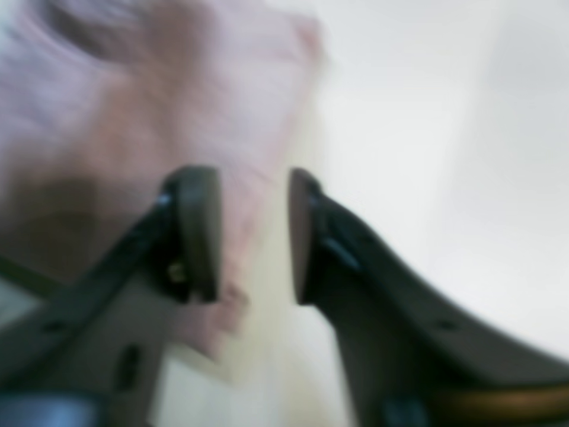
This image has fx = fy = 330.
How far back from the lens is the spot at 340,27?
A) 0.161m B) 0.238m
B)

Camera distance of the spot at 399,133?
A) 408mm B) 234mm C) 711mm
B)

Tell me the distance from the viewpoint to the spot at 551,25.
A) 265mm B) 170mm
A)

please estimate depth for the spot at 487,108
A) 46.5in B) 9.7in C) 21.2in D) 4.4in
B)

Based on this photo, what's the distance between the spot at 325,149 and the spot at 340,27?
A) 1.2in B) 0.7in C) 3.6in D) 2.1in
C)

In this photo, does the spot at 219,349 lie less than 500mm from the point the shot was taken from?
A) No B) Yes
B)

